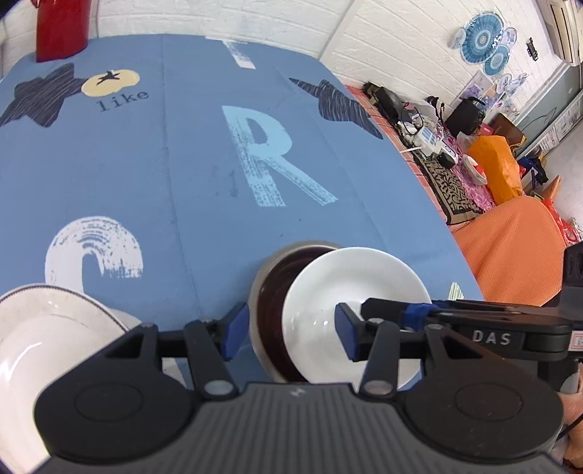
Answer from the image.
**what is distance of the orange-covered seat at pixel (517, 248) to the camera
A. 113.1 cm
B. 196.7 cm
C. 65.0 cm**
C.

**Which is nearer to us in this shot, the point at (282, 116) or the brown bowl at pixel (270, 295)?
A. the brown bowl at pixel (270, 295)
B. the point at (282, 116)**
A.

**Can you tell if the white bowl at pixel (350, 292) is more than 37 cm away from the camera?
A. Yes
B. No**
B.

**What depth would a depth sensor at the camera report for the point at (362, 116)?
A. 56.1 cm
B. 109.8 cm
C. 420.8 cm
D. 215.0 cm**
A.

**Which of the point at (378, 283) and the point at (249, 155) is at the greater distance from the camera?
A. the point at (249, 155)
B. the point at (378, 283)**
A.

